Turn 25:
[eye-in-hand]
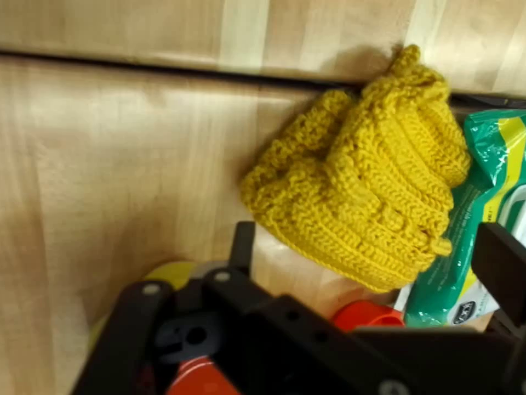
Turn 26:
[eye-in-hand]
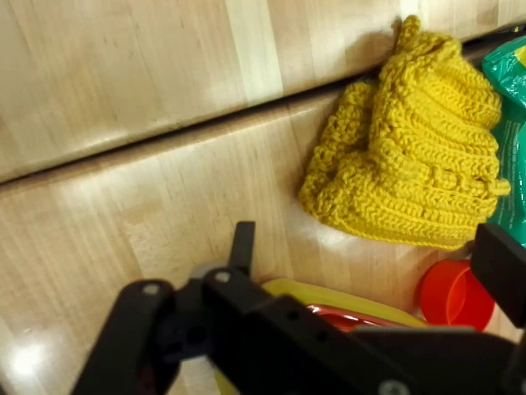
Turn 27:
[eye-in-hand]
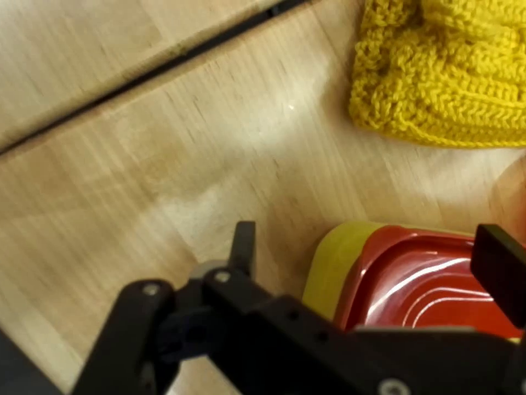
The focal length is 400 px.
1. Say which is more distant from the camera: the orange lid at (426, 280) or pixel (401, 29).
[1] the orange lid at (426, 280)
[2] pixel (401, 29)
[2] pixel (401, 29)
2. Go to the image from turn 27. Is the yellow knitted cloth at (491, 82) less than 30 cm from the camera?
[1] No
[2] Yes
[2] Yes
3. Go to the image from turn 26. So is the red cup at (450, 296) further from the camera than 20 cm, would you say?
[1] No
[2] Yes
[2] Yes
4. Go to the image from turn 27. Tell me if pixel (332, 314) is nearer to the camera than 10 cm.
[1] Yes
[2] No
[2] No
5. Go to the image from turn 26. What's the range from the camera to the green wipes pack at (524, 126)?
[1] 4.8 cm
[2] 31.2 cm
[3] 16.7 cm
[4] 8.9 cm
[2] 31.2 cm
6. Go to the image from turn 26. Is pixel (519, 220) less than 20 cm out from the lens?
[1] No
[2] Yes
[1] No
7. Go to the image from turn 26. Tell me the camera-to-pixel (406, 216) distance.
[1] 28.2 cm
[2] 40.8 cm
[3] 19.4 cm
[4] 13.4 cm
[1] 28.2 cm
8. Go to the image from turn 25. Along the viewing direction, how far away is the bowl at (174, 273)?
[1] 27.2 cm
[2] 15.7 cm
[1] 27.2 cm
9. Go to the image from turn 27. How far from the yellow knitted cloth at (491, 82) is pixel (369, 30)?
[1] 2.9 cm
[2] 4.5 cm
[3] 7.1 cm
[3] 7.1 cm
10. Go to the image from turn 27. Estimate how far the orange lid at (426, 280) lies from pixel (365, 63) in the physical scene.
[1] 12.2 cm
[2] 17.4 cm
[1] 12.2 cm
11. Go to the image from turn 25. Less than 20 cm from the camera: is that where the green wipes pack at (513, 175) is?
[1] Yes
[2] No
[2] No
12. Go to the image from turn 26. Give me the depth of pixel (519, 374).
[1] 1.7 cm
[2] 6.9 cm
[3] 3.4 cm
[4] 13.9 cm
[2] 6.9 cm
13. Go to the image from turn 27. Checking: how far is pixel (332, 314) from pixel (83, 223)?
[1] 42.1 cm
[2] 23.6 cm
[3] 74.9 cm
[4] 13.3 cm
[4] 13.3 cm
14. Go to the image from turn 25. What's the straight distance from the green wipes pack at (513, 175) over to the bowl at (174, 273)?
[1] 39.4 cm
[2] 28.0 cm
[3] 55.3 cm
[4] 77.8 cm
[2] 28.0 cm
